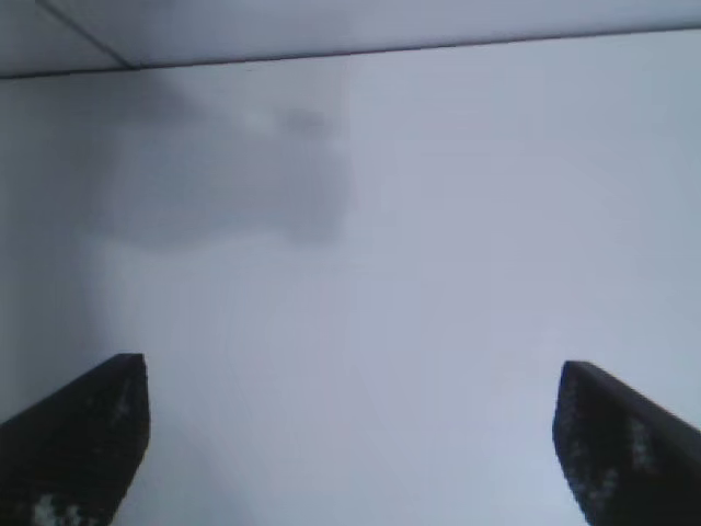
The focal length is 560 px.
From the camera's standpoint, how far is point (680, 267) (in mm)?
277

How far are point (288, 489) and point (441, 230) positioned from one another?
0.148 metres

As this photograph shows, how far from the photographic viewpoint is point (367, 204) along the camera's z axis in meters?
0.281

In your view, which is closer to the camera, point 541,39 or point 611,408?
point 611,408

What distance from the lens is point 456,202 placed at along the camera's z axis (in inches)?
11.03

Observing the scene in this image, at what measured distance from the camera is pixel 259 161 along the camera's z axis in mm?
282

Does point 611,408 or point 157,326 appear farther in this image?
point 157,326

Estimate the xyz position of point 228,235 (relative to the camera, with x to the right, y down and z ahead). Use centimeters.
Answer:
(-6.3, -0.8, 28.1)

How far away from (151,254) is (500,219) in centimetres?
17.4

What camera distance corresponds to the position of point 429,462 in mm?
276

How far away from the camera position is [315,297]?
279mm

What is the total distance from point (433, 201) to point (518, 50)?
0.086m

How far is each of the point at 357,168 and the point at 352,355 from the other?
9.4 centimetres

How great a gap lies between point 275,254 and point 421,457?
4.83 inches

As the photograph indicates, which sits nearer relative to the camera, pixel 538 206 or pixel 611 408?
pixel 611 408

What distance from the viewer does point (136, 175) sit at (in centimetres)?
28.2

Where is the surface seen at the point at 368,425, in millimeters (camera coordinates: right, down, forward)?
(7, 86, 277)

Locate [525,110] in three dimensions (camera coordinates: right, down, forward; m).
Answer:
(0.085, -0.070, 0.282)

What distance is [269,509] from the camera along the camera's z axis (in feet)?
0.908

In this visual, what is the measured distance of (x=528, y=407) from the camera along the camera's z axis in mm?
276

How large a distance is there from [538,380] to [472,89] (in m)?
0.148
